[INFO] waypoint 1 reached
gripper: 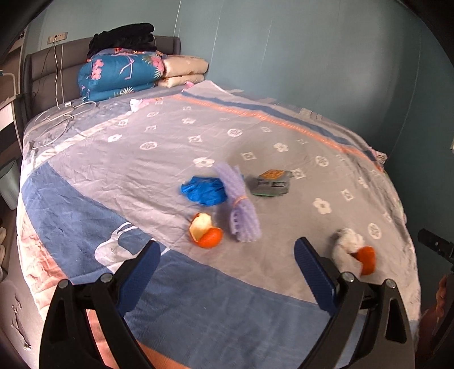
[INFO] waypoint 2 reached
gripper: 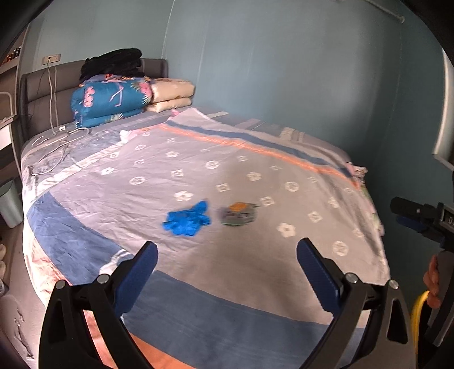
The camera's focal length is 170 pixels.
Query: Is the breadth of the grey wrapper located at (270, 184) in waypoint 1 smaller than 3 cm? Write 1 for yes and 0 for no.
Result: 0
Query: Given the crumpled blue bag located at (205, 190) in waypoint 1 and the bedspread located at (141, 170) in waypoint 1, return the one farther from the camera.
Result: Looks like the bedspread.
